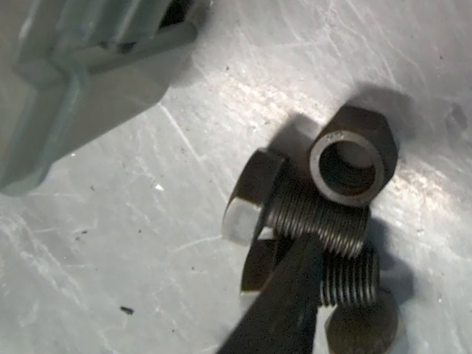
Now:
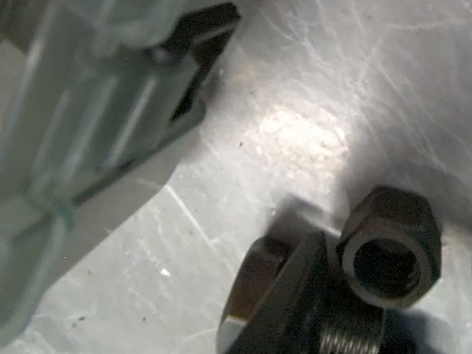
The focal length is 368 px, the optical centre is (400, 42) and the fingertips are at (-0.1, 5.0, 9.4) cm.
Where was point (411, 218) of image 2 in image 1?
[368, 124]
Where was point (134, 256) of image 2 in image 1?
[132, 172]
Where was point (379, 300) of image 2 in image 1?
[341, 197]
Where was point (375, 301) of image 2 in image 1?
[338, 197]
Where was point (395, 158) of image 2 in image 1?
[359, 79]
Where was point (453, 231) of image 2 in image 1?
[409, 146]
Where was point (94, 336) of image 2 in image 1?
[95, 248]
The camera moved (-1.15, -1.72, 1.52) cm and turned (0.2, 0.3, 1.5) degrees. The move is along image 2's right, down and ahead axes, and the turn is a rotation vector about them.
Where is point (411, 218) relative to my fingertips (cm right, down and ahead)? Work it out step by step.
In image 1: (368, 124)
Lens distortion: small
Corrected for the turn = (368, 124) rotated by (-0.2, -0.3, -1.5) degrees = (368, 126)
Parallax in y = 126 - 218 = -92 px
Pixels from centre = 126 - 42 = 84 px
Depth = (focal length * move down - pixels from centre * move ahead) / parallax = (368 * (-1.72) - 84 * 1.52) / (-92) = (-632.96 - 127.68) / (-92) = -760.64 / (-92) = 8.3 cm
Right of the camera ≈ 0.3 cm
Down from the camera ≈ 3.7 cm
Offset = (right, down, depth) - fingertips = (0.3, 3.7, 8.3) - (-0.1, 5.0, 9.4) = (0.4, -1.3, -1.1) cm
If I closed now, would that point be between the fingertips? maybe
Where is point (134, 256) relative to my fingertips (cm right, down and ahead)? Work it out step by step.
In image 1: (132, 172)
Lens distortion: small
Corrected for the turn = (132, 172) rotated by (-0.2, -0.3, -1.5) degrees = (132, 181)
Parallax in y = 181 - 256 = -75 px
Pixels from centre = 181 - 42 = 139 px
Depth = (focal length * move down - pixels from centre * move ahead) / parallax = (368 * (-1.72) - 139 * 1.52) / (-75) = (-632.96 - 211.28) / (-75) = -844.24 / (-75) = 11.3 cm
Right of the camera ≈ -8.2 cm
Down from the camera ≈ 6.2 cm
Offset = (right, down, depth) - fingertips = (-8.2, 6.2, 11.3) - (-0.1, 5.0, 9.4) = (-8.1, 1.2, 1.9) cm
If I closed now, would that point be between the fingertips? no
